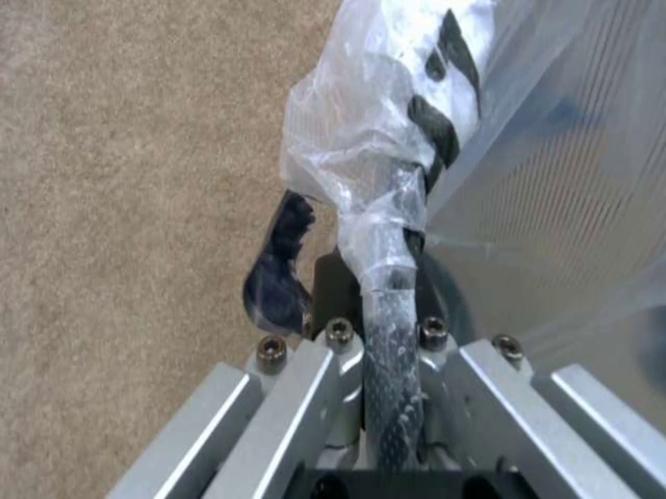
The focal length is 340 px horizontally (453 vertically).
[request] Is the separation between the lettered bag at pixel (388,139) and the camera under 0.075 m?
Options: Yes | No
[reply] No
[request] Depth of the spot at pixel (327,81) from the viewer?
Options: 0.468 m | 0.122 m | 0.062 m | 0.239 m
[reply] 0.122 m
